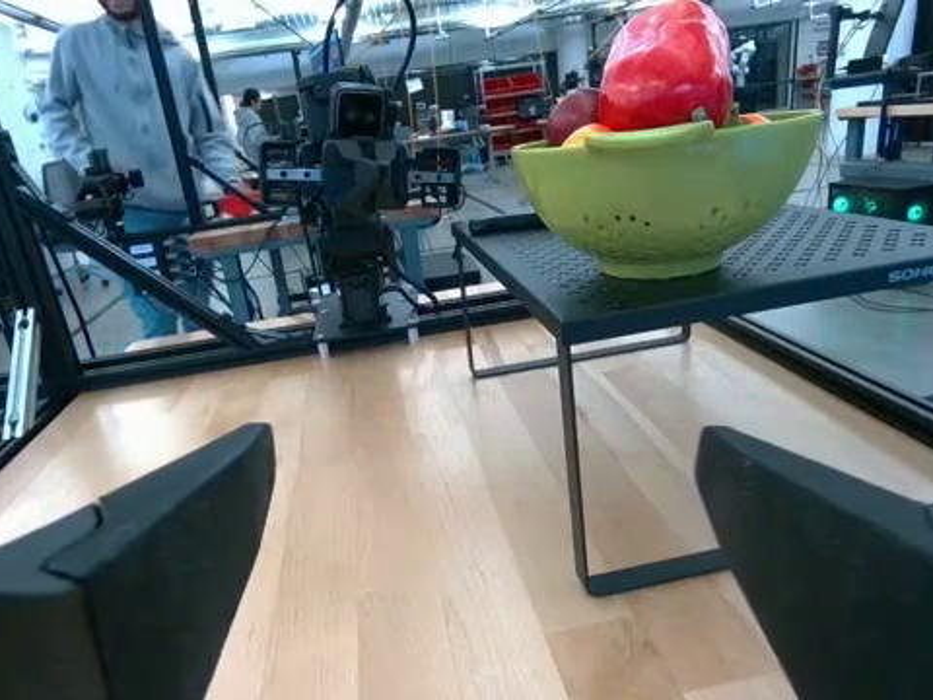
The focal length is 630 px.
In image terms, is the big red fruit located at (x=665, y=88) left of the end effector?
No

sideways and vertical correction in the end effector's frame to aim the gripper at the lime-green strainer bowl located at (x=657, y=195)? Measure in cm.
Right 8.7 cm; up 2.1 cm

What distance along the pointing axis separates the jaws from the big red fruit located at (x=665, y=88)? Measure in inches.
7.6 in

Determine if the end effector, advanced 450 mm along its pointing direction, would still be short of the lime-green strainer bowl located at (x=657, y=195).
No

